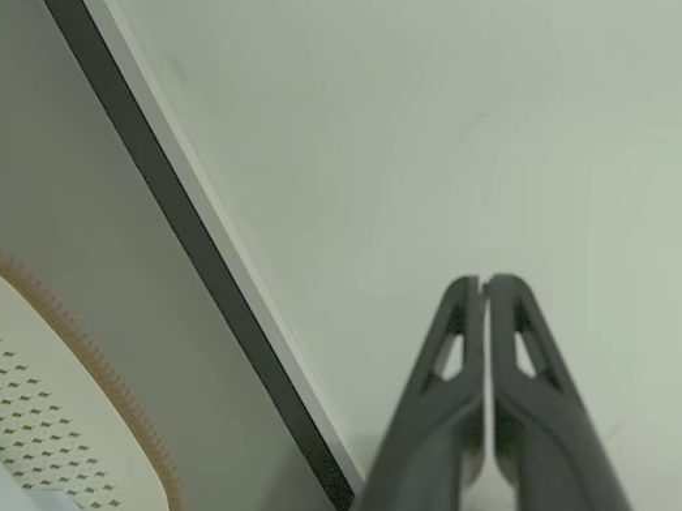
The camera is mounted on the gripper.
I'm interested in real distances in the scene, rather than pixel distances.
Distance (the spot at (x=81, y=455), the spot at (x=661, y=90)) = 55.7 centimeters
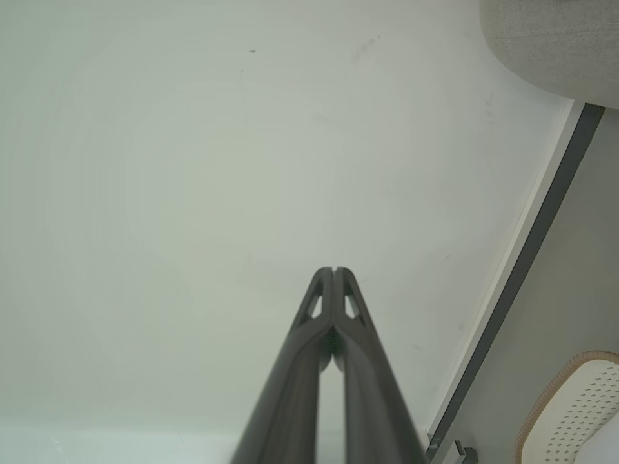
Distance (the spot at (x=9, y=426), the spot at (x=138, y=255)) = 82.2 centimeters
